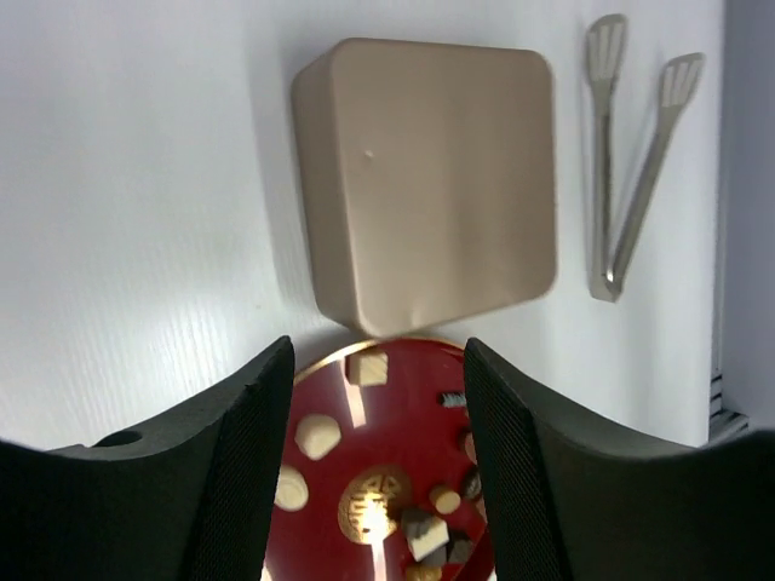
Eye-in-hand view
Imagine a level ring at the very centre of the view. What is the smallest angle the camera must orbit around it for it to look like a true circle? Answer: 31 deg.
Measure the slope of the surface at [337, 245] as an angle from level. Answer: 89 deg.
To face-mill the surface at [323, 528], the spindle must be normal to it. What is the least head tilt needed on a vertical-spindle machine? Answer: 1 deg.
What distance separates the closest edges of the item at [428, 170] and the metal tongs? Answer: 0.121 m.
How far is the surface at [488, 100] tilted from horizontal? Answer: 1 deg.
